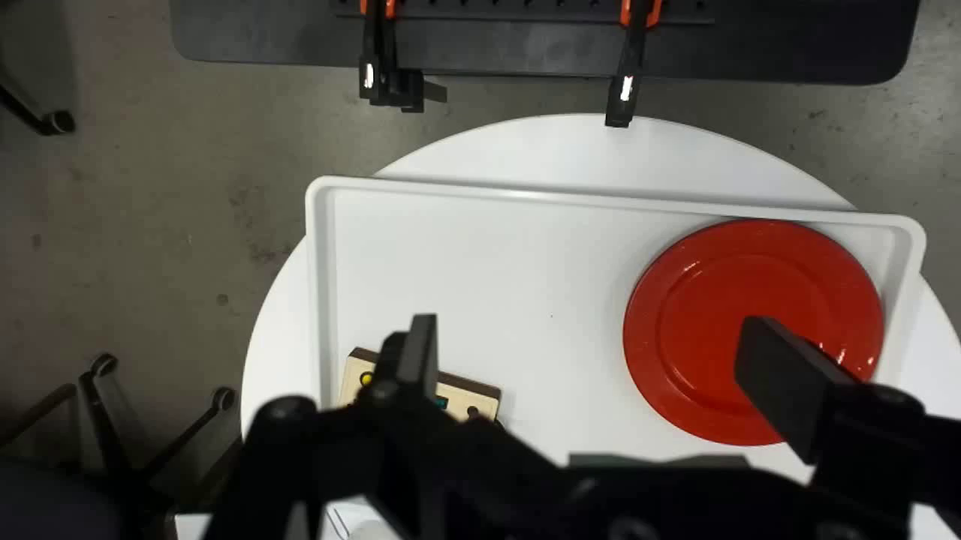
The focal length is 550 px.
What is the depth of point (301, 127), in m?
1.52
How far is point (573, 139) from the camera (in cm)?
60.4
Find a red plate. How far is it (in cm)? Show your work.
Position in the image: (755, 267)
Opposite edges: (646, 400), (850, 255)
Apparent span = sqrt((850 - 646)**2 + (400 - 255)**2) = 250 px
Real span ~ 26.4 cm
Depth = focal length * real span / apparent span = 550 * 26.4 / 250 = 58.1 cm
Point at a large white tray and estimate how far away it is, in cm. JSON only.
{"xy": [515, 261], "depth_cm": 65.2}
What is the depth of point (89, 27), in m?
1.54
